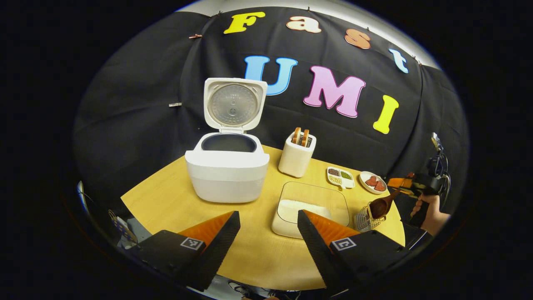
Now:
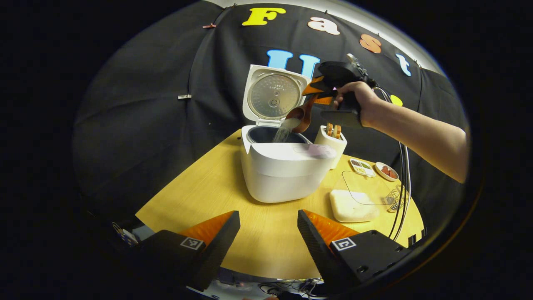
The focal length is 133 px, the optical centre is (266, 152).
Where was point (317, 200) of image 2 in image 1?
[265, 207]
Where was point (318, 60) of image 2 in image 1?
[295, 62]
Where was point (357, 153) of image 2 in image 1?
[341, 161]
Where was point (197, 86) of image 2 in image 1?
[187, 94]
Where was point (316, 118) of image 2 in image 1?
[295, 123]
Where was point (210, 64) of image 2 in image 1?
[197, 74]
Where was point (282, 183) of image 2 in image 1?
[210, 185]
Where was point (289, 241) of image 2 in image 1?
hidden
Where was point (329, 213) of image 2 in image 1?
[270, 222]
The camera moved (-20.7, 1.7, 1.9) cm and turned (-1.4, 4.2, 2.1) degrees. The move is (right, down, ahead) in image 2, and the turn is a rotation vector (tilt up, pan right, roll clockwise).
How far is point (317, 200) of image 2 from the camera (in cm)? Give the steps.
Match in image 1: (265, 207)
Lens distortion: too large to triangulate
Depth by eye ≈ 40.2 cm
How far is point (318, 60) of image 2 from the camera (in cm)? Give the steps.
Match in image 1: (295, 62)
Lens distortion: too large to triangulate
Depth by eye ≈ 57.8 cm
